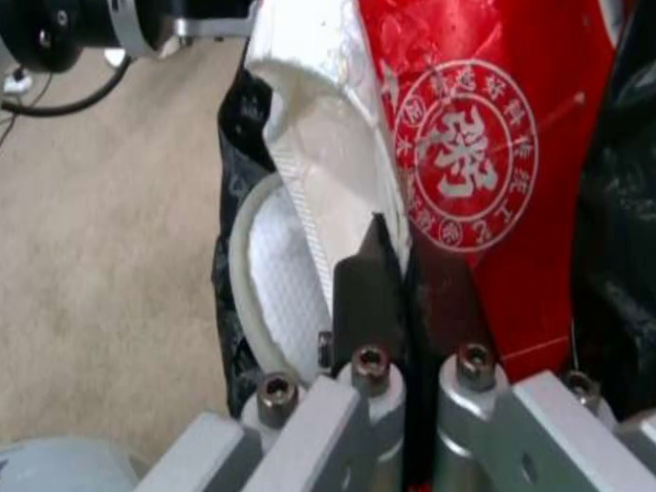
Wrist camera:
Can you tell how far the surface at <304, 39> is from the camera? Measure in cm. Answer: 12.0 centimeters
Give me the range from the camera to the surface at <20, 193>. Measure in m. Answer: 1.261 meters
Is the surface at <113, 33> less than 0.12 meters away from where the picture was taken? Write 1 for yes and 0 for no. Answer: 0
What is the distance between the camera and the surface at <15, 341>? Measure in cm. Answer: 92.5 centimeters
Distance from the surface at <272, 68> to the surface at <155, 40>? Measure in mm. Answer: 148 millimeters
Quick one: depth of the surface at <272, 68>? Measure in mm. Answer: 126 millimeters
